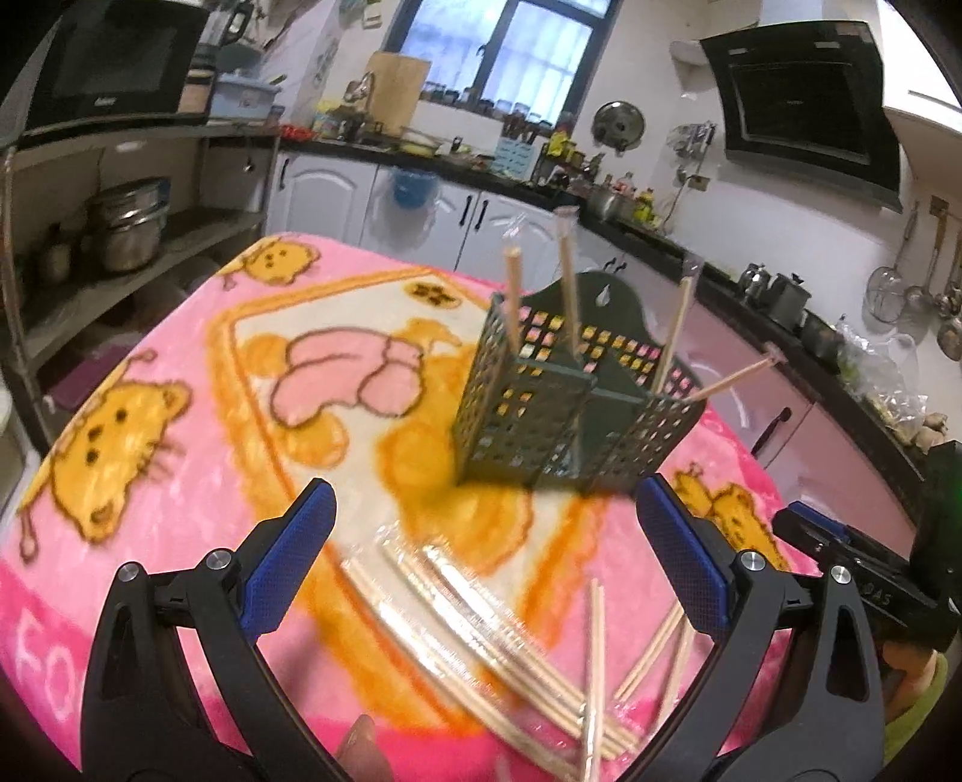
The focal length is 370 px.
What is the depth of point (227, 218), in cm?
105.0
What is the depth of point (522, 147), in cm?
164.5
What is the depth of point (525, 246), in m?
1.434
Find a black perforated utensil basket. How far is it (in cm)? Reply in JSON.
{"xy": [542, 416], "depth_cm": 24.2}
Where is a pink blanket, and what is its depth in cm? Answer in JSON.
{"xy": [322, 357], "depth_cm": 33.4}
